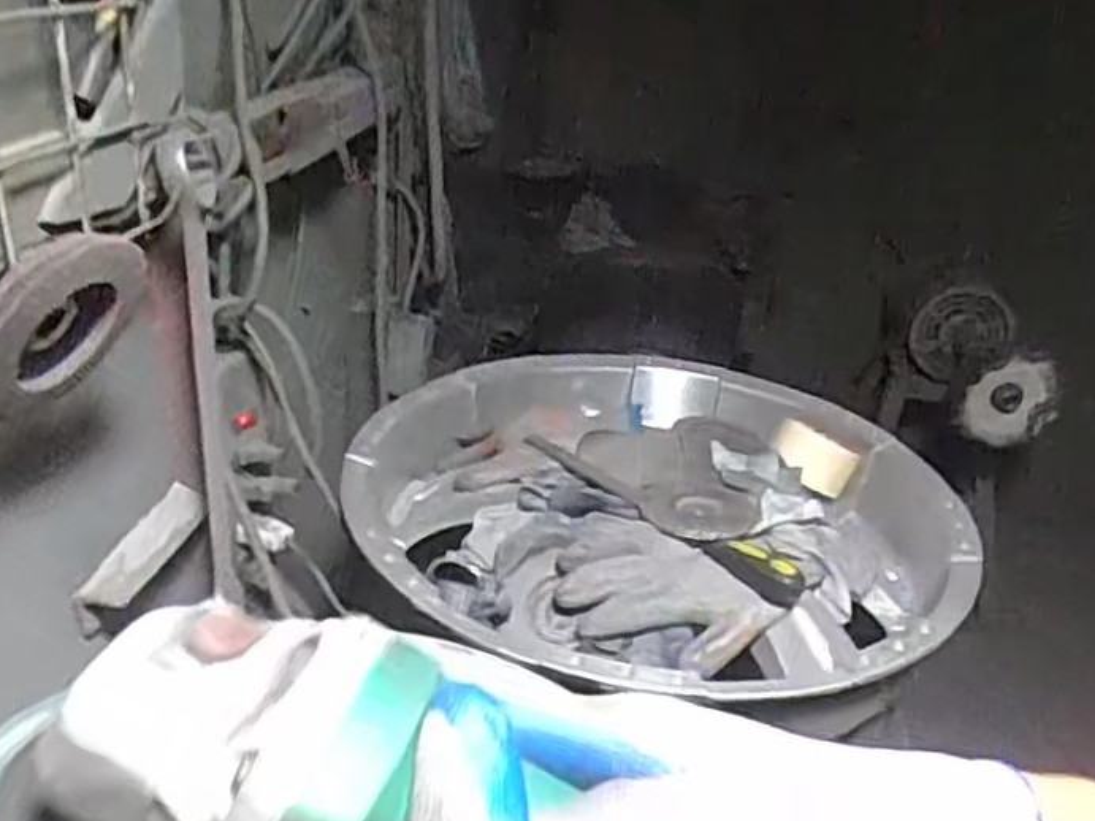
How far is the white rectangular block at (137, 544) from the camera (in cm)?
63.1
